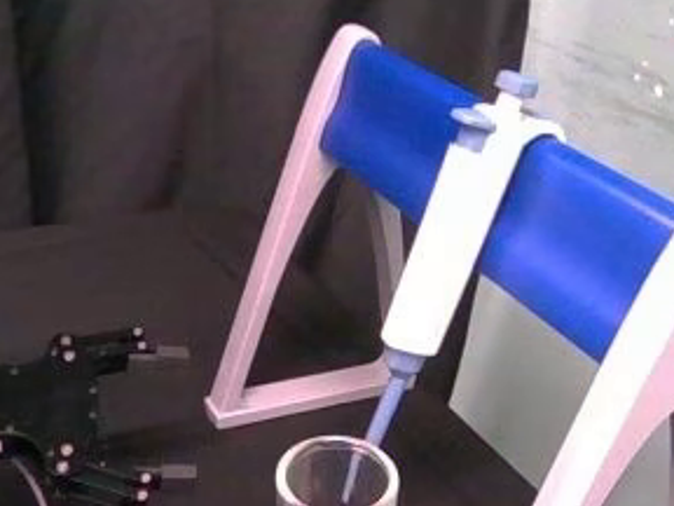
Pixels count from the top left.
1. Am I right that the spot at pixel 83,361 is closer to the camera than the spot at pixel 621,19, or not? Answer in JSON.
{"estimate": true}
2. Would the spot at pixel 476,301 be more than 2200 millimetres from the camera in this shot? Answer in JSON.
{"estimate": false}
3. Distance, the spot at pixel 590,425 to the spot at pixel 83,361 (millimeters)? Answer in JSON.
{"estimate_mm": 267}
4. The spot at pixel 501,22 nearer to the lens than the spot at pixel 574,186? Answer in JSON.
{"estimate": false}
